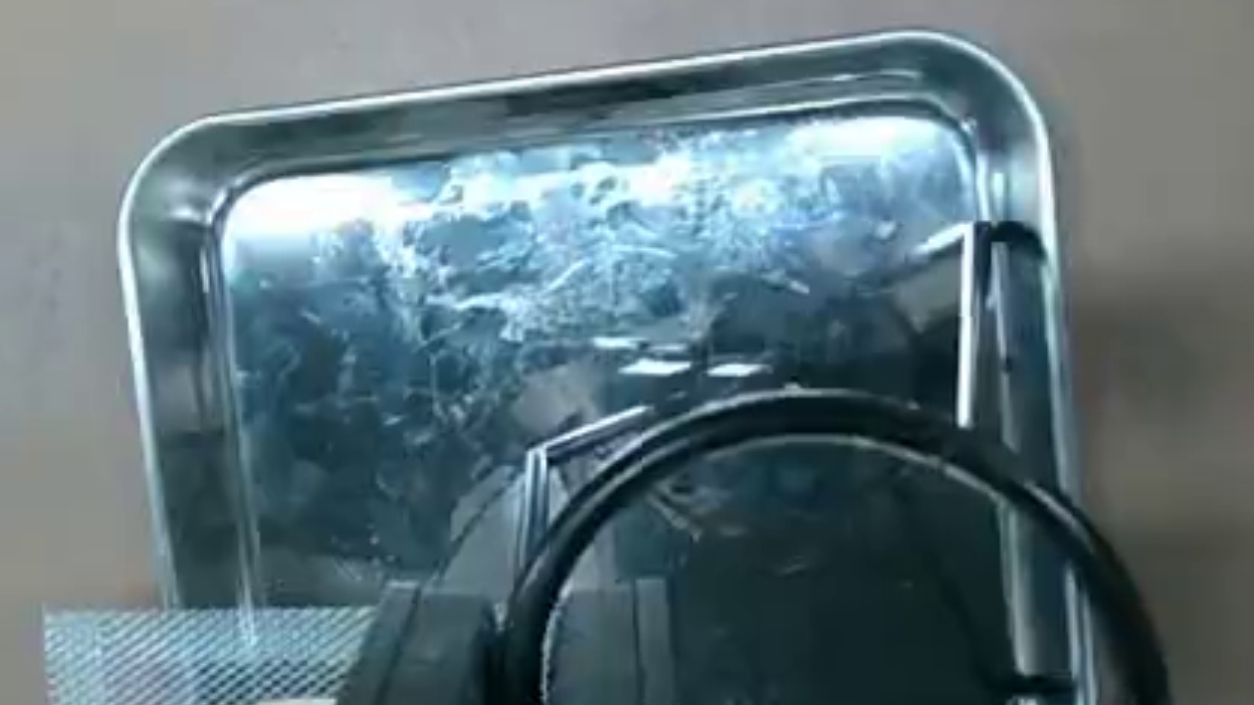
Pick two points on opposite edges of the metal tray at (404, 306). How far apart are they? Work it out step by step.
True size ≈ 20.6 cm
Opposite edges: (135, 378), (1059, 264)
Apparent size = √((1059 − 135)² + (378 − 264)²) = 931 px
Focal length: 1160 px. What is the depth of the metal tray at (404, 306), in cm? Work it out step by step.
Depth = focal length × true size ÷ apparent size = 1160 × 20.6 ÷ 931 = 25.7 cm
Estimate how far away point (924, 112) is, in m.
0.25
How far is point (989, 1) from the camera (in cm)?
24.8
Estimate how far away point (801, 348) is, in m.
0.26
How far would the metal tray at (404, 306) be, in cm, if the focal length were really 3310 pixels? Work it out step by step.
Depth = focal length × true size ÷ apparent size = 3310 × 20.6 ÷ 931 = 73.2 cm
